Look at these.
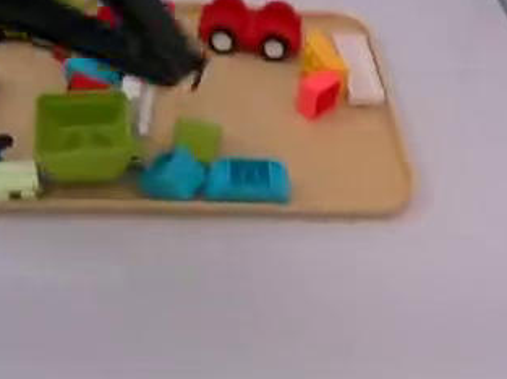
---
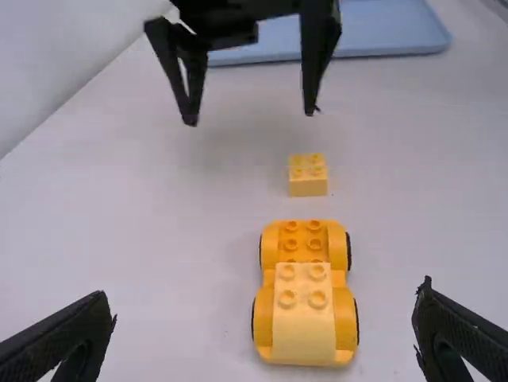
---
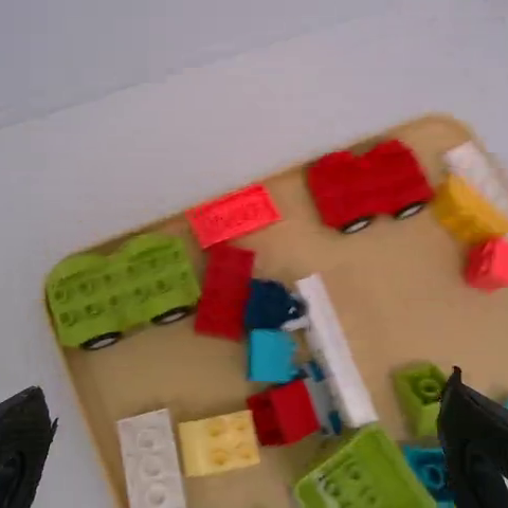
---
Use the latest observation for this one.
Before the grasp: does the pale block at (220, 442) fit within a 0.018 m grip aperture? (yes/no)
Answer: no
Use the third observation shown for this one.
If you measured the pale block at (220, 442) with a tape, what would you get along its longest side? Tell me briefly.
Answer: I'd say 0.048 m.
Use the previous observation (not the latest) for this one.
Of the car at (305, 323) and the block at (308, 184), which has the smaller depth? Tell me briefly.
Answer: The car is closer.
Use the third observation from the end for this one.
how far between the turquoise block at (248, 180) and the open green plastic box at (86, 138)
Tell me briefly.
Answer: It comes to 0.125 m.
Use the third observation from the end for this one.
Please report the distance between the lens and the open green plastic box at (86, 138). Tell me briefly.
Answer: Approximately 0.469 m.
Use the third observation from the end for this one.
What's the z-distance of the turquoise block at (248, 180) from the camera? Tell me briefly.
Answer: 0.463 m.
